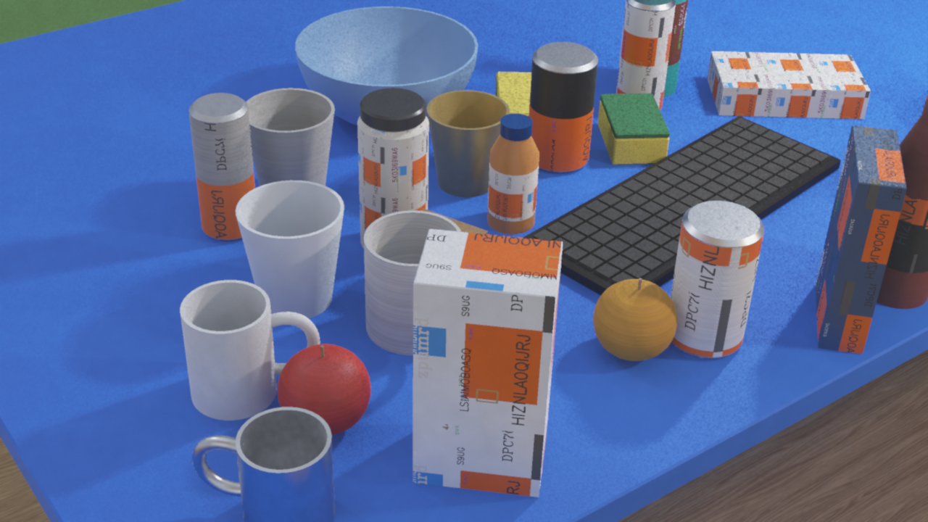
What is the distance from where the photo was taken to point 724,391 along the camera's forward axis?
103.8 centimetres

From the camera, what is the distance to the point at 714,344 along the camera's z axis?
1.059m

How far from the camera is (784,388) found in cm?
104.4

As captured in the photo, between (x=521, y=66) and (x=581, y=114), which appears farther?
(x=521, y=66)

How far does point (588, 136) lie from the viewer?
1.303m

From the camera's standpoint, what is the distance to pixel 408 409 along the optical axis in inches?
39.77

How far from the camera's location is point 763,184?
1275mm

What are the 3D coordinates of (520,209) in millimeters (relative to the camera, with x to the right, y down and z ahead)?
(54, -49, 1204)

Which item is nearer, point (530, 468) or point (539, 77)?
point (530, 468)

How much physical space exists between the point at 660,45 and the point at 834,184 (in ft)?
0.780

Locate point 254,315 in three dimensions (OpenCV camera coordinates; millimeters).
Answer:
(-168, 43, 1011)

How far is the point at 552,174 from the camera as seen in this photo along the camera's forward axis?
4.308ft

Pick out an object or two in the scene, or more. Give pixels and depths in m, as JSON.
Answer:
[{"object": "box", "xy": [859, 238], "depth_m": 1.019}, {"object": "cup", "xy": [292, 259], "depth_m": 1.051}]

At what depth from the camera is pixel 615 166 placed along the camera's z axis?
1330 millimetres

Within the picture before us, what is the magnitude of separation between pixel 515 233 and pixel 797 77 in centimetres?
42.8

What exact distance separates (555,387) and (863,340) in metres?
0.269

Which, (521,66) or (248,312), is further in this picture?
(521,66)

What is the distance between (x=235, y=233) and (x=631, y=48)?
48.4 centimetres
